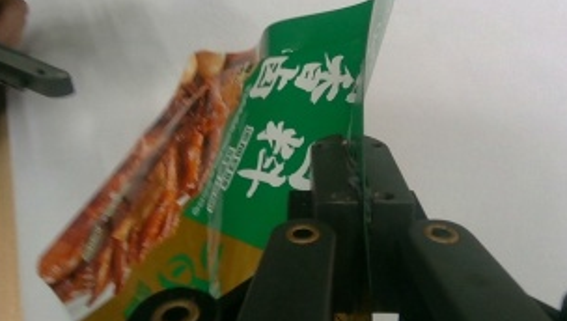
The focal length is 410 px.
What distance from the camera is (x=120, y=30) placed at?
322 millimetres

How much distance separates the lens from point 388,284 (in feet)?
0.257

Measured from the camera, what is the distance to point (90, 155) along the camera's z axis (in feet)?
0.869

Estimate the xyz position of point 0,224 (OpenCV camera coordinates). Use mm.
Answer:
(-167, 38, 252)

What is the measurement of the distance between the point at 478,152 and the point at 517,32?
0.098 metres

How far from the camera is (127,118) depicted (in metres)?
0.275

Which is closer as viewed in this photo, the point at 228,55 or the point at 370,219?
the point at 370,219

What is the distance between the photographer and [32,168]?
26.8 cm

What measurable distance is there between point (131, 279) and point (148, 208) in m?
0.037

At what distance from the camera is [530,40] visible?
247 mm

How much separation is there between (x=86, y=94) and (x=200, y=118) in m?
0.104

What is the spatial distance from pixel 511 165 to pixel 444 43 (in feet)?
0.311

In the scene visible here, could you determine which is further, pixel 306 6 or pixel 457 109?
pixel 306 6

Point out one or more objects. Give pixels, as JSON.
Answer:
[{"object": "pouch", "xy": [290, 153]}]

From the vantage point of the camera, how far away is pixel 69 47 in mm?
323

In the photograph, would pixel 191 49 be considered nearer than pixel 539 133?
No

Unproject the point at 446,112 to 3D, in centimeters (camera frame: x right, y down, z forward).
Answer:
(9.6, -2.8, 23.2)

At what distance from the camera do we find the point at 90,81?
0.300 meters
